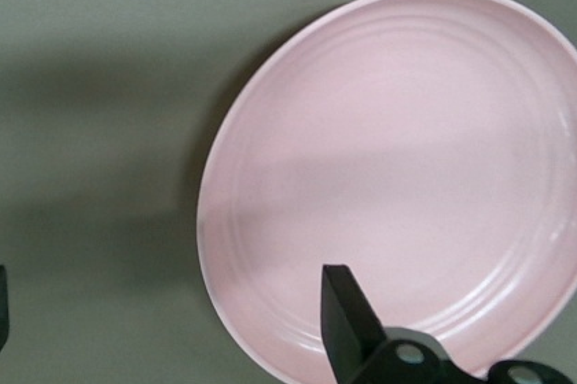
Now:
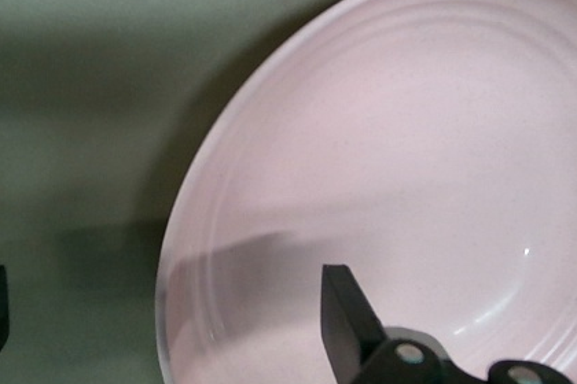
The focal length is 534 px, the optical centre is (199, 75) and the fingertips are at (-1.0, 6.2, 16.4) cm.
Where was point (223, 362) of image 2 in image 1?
[250, 283]
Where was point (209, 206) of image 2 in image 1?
[232, 166]
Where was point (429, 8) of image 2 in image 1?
[387, 21]
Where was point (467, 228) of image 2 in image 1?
[428, 184]
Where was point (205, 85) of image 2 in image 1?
[227, 81]
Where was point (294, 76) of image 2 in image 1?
[288, 72]
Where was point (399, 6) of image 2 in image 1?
[364, 20]
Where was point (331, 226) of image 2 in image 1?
[324, 182]
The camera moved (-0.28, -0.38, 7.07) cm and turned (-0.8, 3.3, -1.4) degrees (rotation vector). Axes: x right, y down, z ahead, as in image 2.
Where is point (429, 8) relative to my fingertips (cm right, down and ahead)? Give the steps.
Same point in image 1: (387, 21)
Lens distortion: small
Corrected for the turn = (387, 21) rotated by (0.8, -3.3, 1.4) degrees = (355, 19)
Disparity in x = 355 − 429 = -74 px
Pixels from centre = 355 − 199 = 156 px
Depth = (focal length × move right − pixels from centre × move ahead) ÷ disparity = (534 × (-0.28) − 156 × 7.07) ÷ (-74) = (-149.52 − 1102.92) ÷ (-74) = -1252.44 ÷ (-74) = 16.9 cm
Right of the camera = (x − centre x) × depth ÷ focal length = (429 − 199) × 16.9 ÷ 534 = 7.3 cm
Down from the camera = (y − centre y) × depth ÷ focal length = (8 − 75) × 16.9 ÷ 534 = -2.1 cm
Offset = (right, down, depth) − fingertips = (7.3, -2.1, 16.9) − (-1.0, 6.2, 16.4) = (8.3, -8.3, 0.5) cm
If I closed now, would that point be between the fingertips? no
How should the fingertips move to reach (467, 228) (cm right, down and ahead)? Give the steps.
Same point in image 1: (428, 184)
Lens distortion: small
Corrected for the turn = (428, 184) rotated by (0.8, -3.3, 1.4) degrees = (389, 179)
Disparity in x = 389 − 467 = -78 px
Pixels from centre = 389 − 199 = 190 px
Depth = (focal length × move right − pixels from centre × move ahead) ÷ disparity = (534 × (-0.28) − 190 × 7.07) ÷ (-78) = (-149.52 − 1343.3) ÷ (-78) = -1492.82 ÷ (-78) = 19.1 cm
Right of the camera = (x − centre x) × depth ÷ focal length = (467 − 199) × 19.1 ÷ 534 = 9.6 cm
Down from the camera = (y − centre y) × depth ÷ focal length = (228 − 75) × 19.1 ÷ 534 = 5.5 cm
Offset = (right, down, depth) − fingertips = (9.6, 5.5, 19.1) − (-1.0, 6.2, 16.4) = (10.6, -0.7, 2.7) cm
If I closed now, would that point be between the fingertips? no
